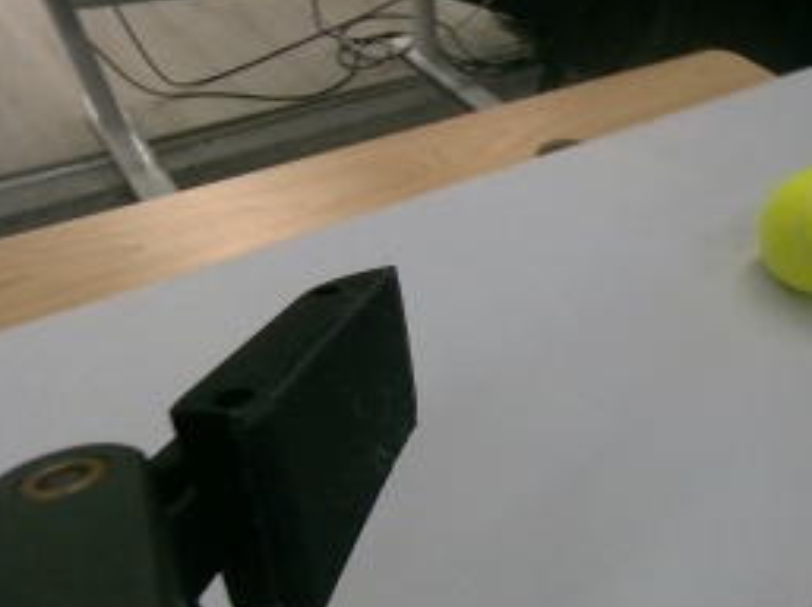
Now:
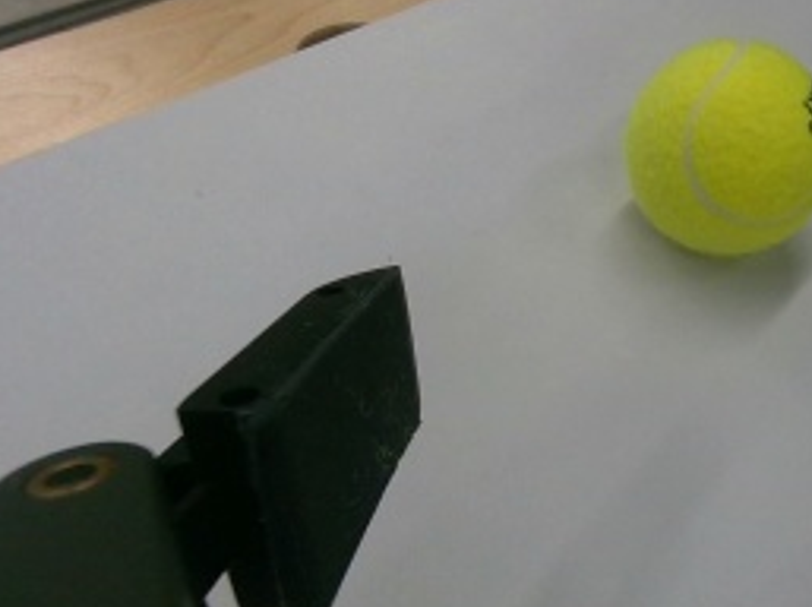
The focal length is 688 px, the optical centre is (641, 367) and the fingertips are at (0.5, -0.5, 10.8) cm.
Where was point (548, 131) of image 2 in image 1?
[703, 213]
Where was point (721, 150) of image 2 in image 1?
out of view
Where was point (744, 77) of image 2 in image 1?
out of view
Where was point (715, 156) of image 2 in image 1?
out of view
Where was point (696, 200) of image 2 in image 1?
[802, 253]
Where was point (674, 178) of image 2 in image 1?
[789, 240]
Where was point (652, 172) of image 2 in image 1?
[776, 236]
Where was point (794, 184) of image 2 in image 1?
out of view
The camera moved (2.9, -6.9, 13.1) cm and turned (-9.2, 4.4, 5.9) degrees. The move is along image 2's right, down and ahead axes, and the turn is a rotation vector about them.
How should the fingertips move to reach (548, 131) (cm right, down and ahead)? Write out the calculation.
In image 1: (703, 213)
Lens distortion: small
Corrected for the turn = (703, 213) rotated by (9.2, -4.4, -5.9) degrees = (629, 89)
Disparity in x = 629 − 548 = 81 px
Pixels from centre = 629 − 641 = -12 px
Depth = (focal length × move right − pixels from centre × move ahead) / disparity = (688 × 2.9 − (-12) × 13.1) / 81 = (1995.2 − (-157.2)) / 81 = 2152.4 / 81 = 26.6 cm
Right of the camera = (x − centre x) × depth / focal length = (548 − 641) × 26.6 / 688 = -3.6 cm
Down from the camera = (y − centre y) × depth / focal length = (131 − 367) × 26.6 / 688 = -9.1 cm
Offset = (right, down, depth) − fingertips = (-3.6, -9.1, 26.6) − (0.5, -0.5, 10.8) = (-4.1, -8.6, 15.8) cm
Would the fingertips close on that exact spot? no
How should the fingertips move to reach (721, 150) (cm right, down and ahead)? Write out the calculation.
In image 1: out of view, so can't triangulate
Depth by eye ≈ 19.3 cm
Right of the camera = (x − centre x) × depth / focal length = (721 − 641) × 19.3 / 688 = 2.2 cm
Down from the camera = (y − centre y) × depth / focal length = (150 − 367) × 19.3 / 688 = -6.1 cm
Offset = (right, down, depth) − fingertips = (2.2, -6.1, 19.3) − (0.5, -0.5, 10.8) = (1.7, -5.6, 8.5) cm
Would the fingertips close on that exact spot? no
